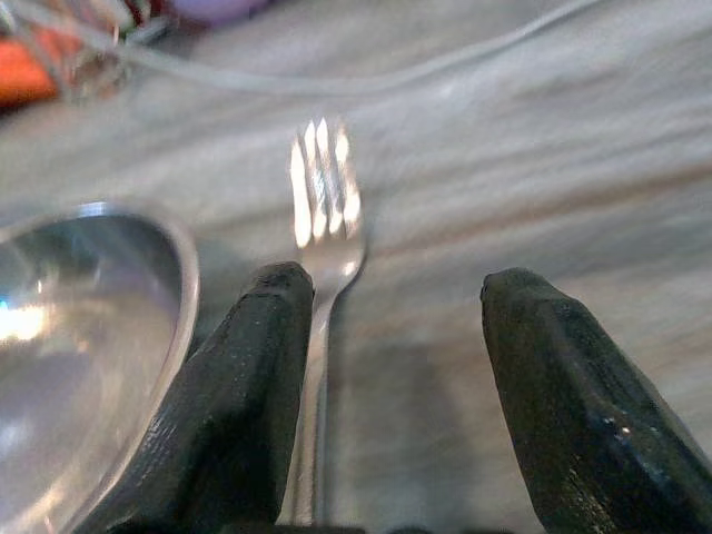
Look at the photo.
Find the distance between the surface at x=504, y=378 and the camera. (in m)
~0.094 metres
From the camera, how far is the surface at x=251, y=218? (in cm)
~17.9 centimetres
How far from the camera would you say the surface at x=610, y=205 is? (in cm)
~13.4 centimetres
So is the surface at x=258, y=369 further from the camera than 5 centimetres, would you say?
yep
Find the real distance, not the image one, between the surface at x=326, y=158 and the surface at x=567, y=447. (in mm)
~155 millimetres
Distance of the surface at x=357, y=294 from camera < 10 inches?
yep
